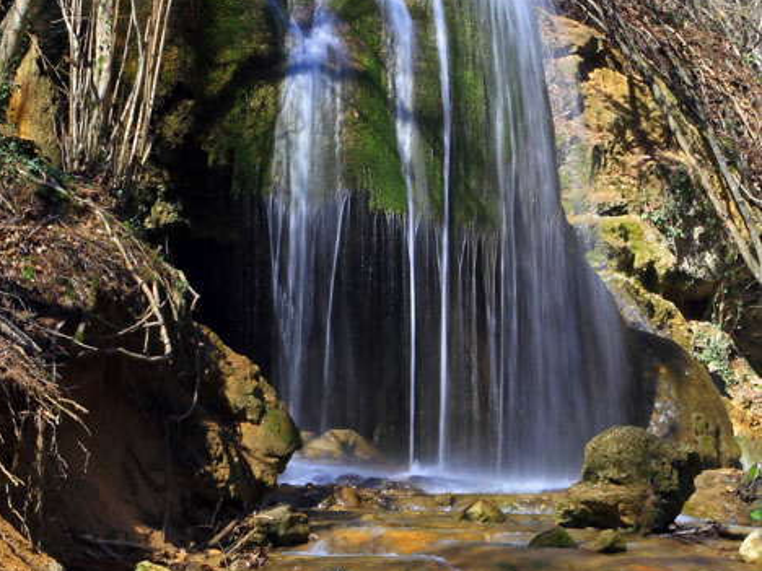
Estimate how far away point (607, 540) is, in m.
8.133
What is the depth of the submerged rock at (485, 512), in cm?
915.6
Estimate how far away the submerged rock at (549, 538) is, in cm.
835.9
